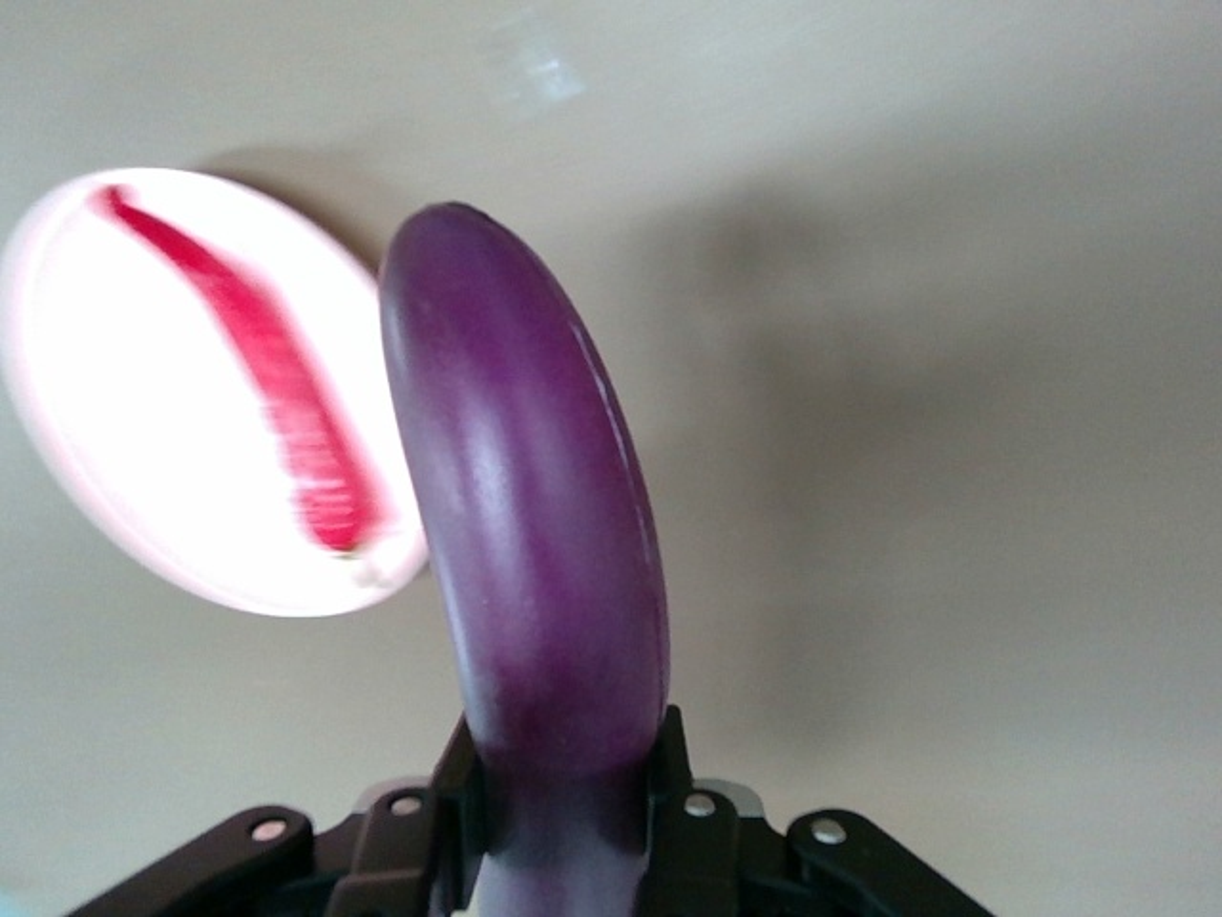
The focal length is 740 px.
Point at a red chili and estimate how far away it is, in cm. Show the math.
Position in the image: (266, 383)
Edges: (171, 223), (368, 540)
Apparent span = √((368 - 171)² + (540 - 223)²) = 373 px
Physical span ≈ 14.7 cm
Depth = focal length · physical span / apparent span = 740 · 14.7 / 373 = 29.2 cm
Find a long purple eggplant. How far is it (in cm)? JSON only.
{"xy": [526, 554], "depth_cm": 11.3}
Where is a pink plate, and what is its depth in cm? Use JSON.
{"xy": [113, 438], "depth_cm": 34.1}
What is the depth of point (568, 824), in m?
0.126
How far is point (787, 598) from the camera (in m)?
0.307
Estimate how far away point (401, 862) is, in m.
0.097
